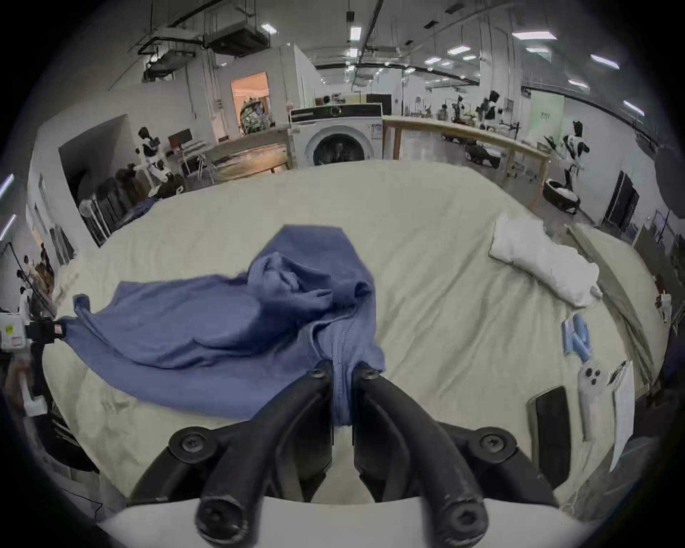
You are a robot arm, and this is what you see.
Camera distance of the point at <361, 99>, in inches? Around 207.8 in
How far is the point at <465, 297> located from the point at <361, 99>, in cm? Around 786.5 cm
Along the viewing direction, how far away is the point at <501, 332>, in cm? Around 22.9 cm
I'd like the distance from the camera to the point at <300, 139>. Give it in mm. Around 1120 mm
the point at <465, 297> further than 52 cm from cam No
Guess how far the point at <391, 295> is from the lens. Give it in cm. Around 29.6 cm
